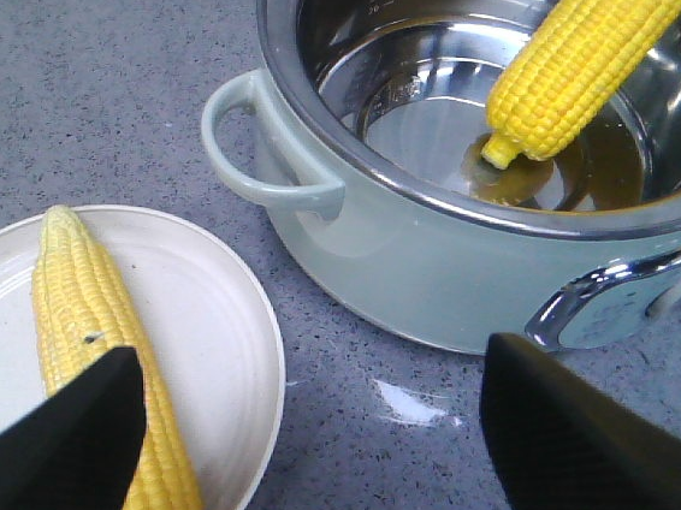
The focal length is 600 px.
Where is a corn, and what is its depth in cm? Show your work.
Location: (603, 27)
Edges: (545, 20), (621, 83)
Span in pixels = √((621 - 545)² + (83 - 20)²) = 99 px
Actual span ≈ 4.9 cm
Depth = focal length × actual span / span in pixels = 600 × 4.9 / 99 = 29.7 cm
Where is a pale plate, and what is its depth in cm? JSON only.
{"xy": [203, 308], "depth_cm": 32.4}
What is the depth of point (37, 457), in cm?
7.8
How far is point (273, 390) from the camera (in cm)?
28.8
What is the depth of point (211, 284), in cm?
32.6
